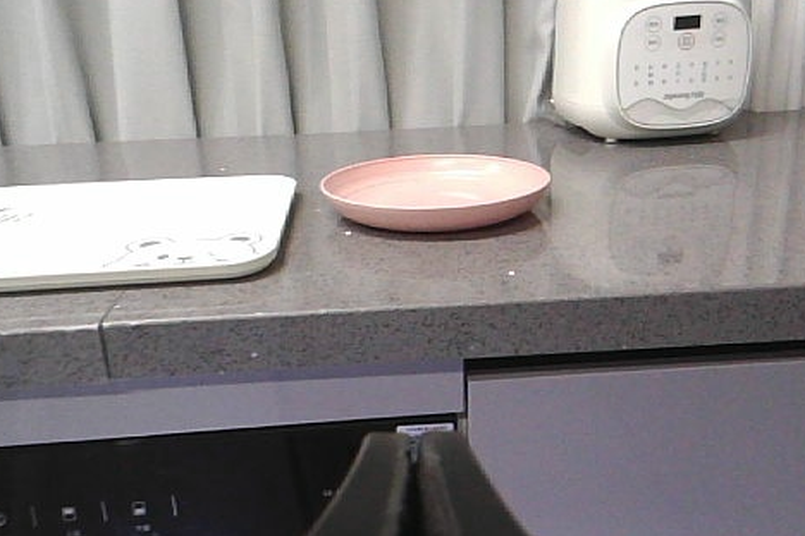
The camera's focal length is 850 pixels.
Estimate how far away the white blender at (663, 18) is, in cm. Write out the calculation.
Actual size ≈ 21.4 cm
Opposite edges: (556, 18), (749, 18)
Apparent size = 749 - 556 = 193 px
Depth = focal length × actual size / apparent size = 850 × 21.4 / 193 = 94.2 cm
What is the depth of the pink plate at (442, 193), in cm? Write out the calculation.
Actual size ≈ 19.1 cm
Opposite edges: (324, 193), (542, 193)
Apparent size = 542 - 324 = 218 px
Depth = focal length × actual size / apparent size = 850 × 19.1 / 218 = 74.5 cm
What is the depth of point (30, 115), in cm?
113.3
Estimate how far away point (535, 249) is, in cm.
64.1
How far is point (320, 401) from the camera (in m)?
0.58
